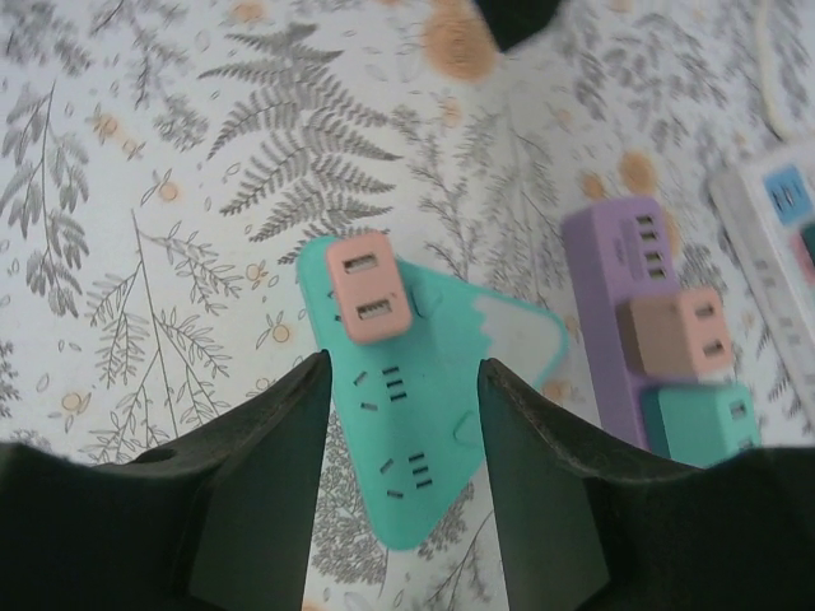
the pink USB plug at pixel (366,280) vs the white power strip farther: the white power strip
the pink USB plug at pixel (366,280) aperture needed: 25 mm
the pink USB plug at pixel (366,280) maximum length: 40 mm
